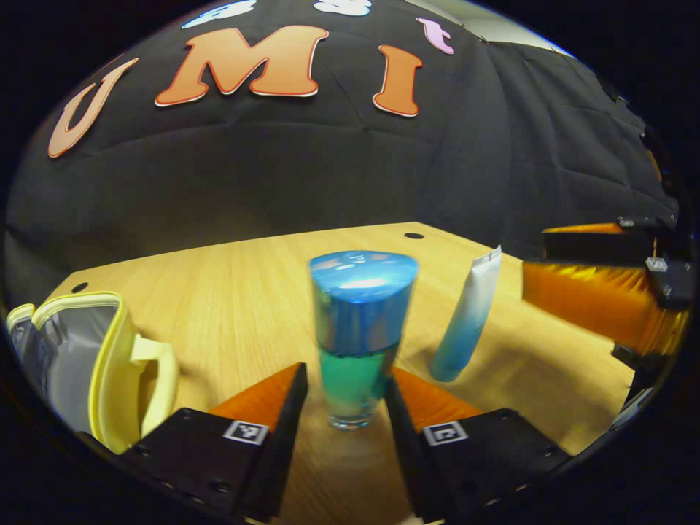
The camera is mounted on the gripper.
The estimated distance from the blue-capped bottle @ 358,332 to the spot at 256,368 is six inches.
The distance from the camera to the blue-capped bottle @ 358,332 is three inches.
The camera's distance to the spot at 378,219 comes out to twenty-six inches.
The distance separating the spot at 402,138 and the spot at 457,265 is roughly seventeen inches.
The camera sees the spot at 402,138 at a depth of twenty-two inches.
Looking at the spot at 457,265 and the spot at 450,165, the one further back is the spot at 450,165.
